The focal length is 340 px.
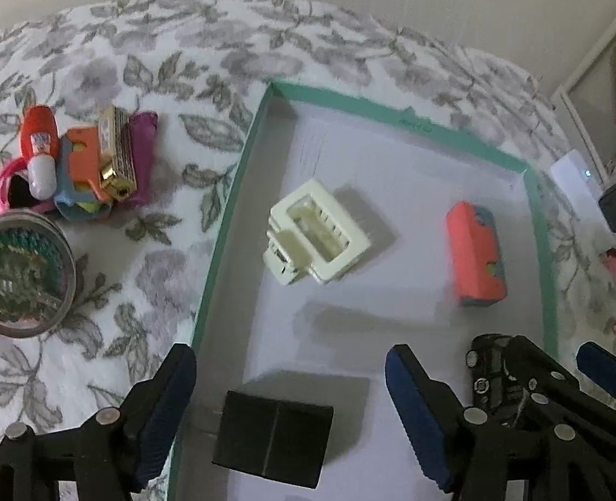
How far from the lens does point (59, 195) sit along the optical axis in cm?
15.3

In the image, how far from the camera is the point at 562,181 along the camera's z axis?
0.915 feet

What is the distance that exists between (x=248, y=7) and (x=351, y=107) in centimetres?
20.4

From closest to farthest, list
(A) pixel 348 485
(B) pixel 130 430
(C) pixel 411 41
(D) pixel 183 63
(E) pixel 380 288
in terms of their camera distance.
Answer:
1. (B) pixel 130 430
2. (A) pixel 348 485
3. (E) pixel 380 288
4. (D) pixel 183 63
5. (C) pixel 411 41

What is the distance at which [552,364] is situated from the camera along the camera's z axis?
0.11m

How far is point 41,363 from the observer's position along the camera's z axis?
14.1 cm

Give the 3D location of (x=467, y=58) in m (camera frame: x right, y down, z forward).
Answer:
(0.204, -0.243, 0.339)

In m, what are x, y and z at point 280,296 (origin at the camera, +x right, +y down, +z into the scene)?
(-0.015, 0.025, 0.183)

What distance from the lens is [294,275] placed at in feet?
0.59

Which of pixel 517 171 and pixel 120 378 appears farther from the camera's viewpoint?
pixel 517 171

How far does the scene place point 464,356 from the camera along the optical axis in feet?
0.62

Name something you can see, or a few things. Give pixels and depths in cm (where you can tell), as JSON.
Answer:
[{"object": "red-and-blue block", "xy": [476, 260], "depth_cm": 19.2}, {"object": "green-rimmed tray", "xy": [245, 324], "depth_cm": 17.3}, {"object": "flat black box", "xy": [271, 440], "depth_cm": 12.9}, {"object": "round clear-lidded tin", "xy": [18, 276]}]

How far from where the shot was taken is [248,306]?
177 mm

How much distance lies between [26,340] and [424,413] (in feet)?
0.69

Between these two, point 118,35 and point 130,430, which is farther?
point 118,35

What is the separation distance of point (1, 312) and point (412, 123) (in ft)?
0.95

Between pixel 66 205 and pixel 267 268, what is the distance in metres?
0.13

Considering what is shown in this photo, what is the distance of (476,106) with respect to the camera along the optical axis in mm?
294
